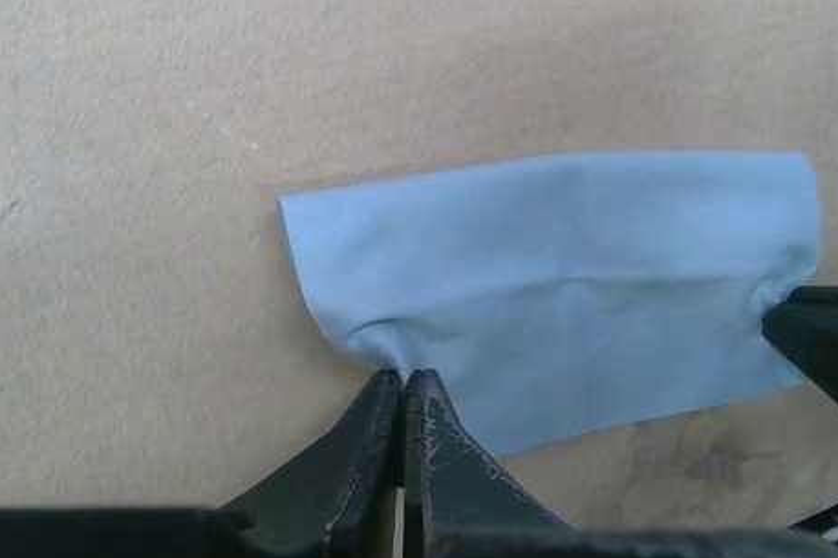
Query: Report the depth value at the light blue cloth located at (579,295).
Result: 170 mm
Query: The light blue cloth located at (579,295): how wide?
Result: 69 mm
